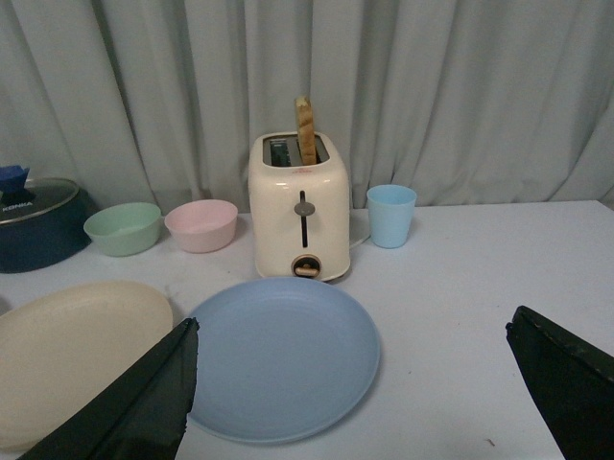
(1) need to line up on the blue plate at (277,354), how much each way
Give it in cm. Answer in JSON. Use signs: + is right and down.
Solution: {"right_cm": -4.2, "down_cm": 26.1}
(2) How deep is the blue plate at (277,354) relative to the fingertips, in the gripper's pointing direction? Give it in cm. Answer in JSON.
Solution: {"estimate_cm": 22.8}
